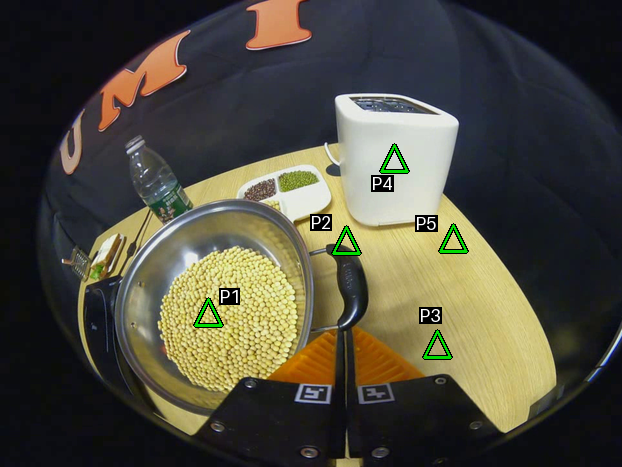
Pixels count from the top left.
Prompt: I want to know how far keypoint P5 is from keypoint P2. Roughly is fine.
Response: 13 centimetres.

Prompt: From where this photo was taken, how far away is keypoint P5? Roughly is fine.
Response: 22 centimetres.

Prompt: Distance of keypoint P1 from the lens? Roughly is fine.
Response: 20 centimetres.

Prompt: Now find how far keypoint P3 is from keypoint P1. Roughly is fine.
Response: 24 centimetres.

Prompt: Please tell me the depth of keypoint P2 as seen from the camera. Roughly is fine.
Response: 24 centimetres.

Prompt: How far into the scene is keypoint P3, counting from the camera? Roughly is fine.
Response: 14 centimetres.

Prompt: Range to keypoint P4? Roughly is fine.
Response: 17 centimetres.

